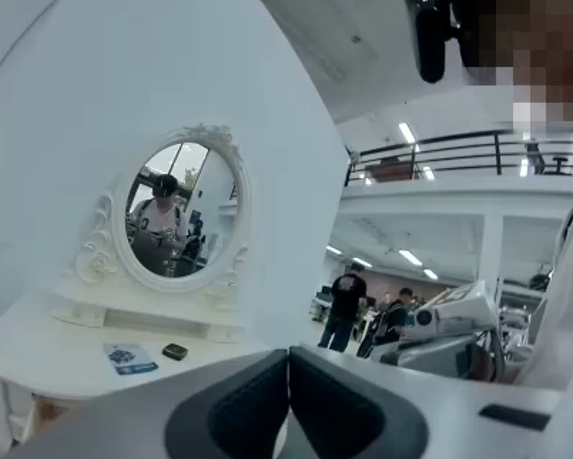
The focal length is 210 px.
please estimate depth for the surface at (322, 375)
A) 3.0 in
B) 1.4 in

A

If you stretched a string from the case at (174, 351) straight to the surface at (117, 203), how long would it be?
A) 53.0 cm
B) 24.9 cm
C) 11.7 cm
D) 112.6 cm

A

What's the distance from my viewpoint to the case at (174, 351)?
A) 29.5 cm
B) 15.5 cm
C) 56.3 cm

C

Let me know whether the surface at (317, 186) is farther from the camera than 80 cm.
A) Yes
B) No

A

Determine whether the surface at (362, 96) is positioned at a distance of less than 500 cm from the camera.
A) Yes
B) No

A

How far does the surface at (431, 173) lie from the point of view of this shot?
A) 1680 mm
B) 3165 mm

B

